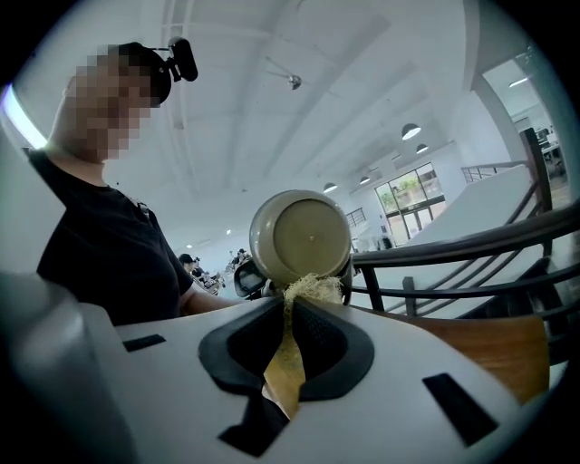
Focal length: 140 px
Looking through the camera, the point at (181, 134) is about 5.4 ft away.
The point at (255, 121) and the point at (245, 170) are 5.9 ft apart.
distance from the point at (385, 241) to the point at (181, 134) is roughly 30.6 ft
